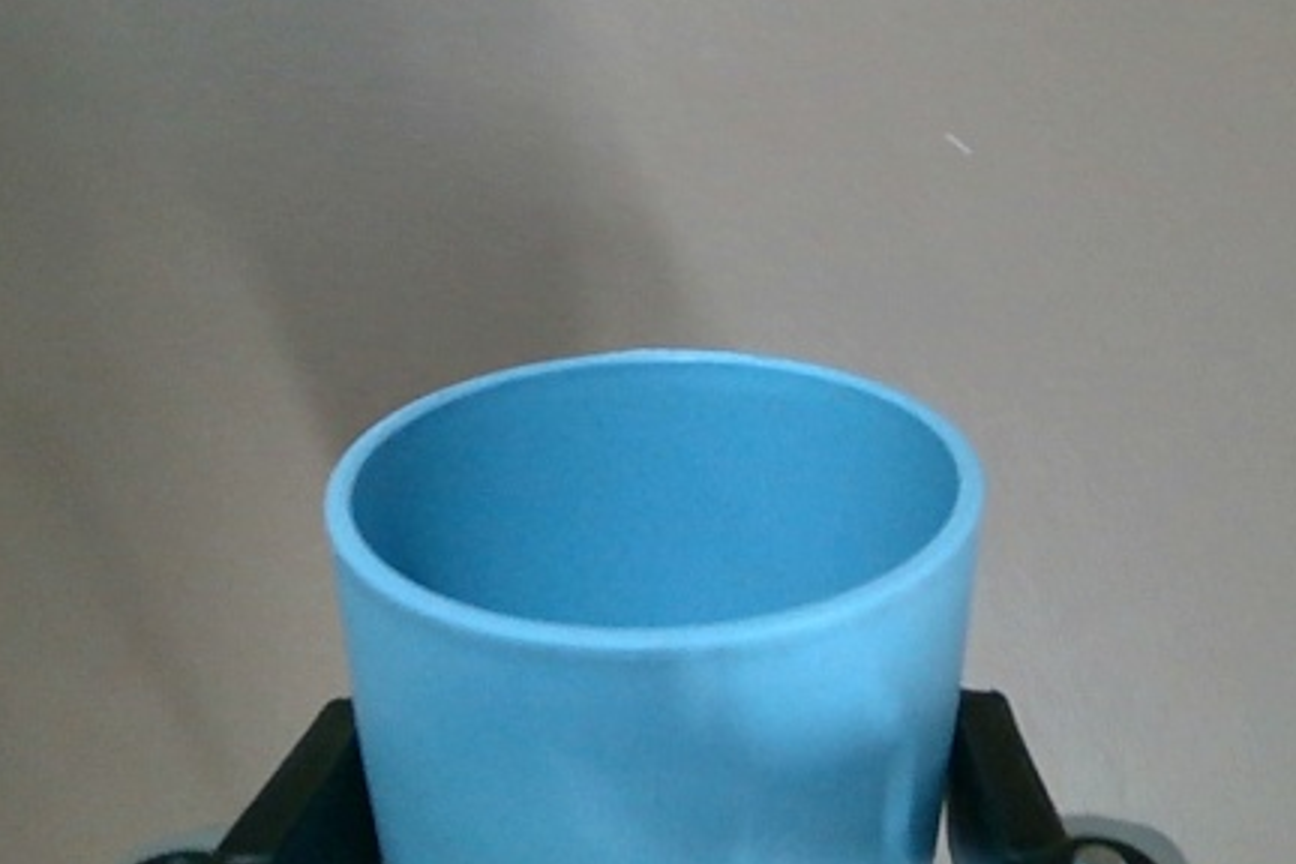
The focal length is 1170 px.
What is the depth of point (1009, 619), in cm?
29.5
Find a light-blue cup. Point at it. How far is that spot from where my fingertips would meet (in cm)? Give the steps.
Where the fingertips would meet: pixel (669, 742), depth ≈ 16.4 cm
Light-blue cup: pixel (655, 586), depth ≈ 18.0 cm
Ahead = object depth - fingertip depth = 18.0 - 16.4 = 1.6 cm
Right of the fingertips ≈ -0.3 cm
Down from the fingertips ≈ -1.8 cm
Straight-line distance = sqrt(ahead^2 + right^2 + down^2) = sqrt(1.6^2 + (-0.3)^2 + (-1.8)^2) = 2.4 cm
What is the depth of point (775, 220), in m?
0.29
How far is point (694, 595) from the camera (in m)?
0.18
